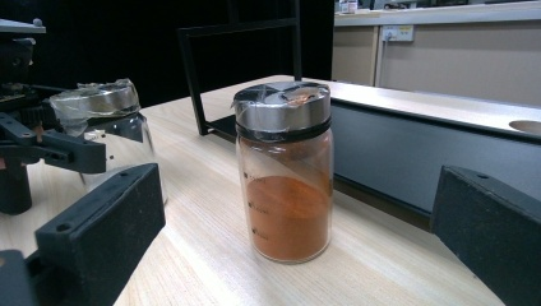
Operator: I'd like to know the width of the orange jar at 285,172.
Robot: About 2.4 in.
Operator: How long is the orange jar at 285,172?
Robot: 4.9 in or so.
